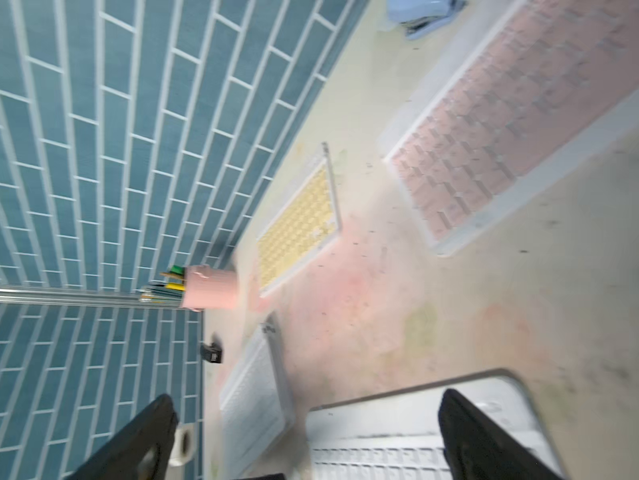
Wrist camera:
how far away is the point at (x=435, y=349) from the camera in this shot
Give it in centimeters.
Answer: 22 centimeters
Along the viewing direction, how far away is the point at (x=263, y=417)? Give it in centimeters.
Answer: 38 centimeters
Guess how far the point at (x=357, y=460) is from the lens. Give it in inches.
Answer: 10 inches
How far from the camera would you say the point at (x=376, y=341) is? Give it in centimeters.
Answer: 27 centimeters
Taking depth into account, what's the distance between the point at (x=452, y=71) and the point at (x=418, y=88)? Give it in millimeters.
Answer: 33 millimeters
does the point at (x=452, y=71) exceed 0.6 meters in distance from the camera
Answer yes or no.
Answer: no
